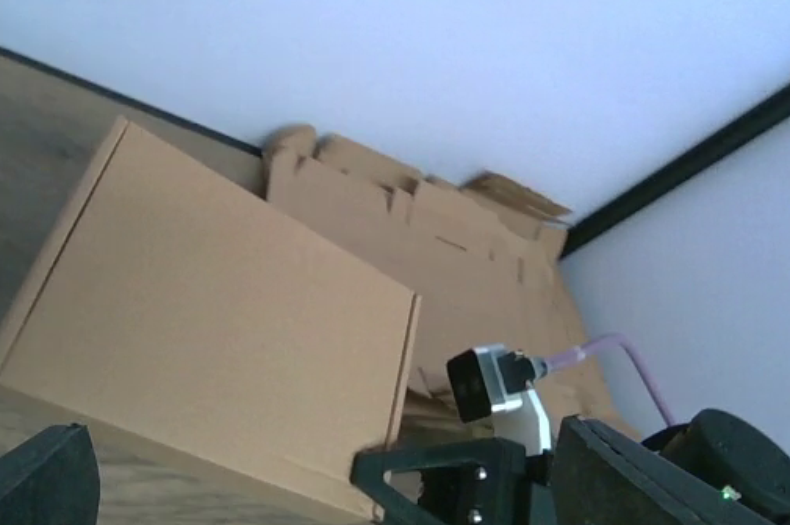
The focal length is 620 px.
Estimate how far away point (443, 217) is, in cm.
78.4
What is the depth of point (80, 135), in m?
0.572
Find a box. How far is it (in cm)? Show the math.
Location: (224, 346)
Edges: (44, 247), (398, 424)
Size in the image = sqrt((398 - 44)^2 + (424 - 247)^2) = 396 px
Actual size ≈ 20.3 cm
Distance = focal length * actual size / size in the image = 620 * 20.3 / 396 = 31.8 cm
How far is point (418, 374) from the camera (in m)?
0.607
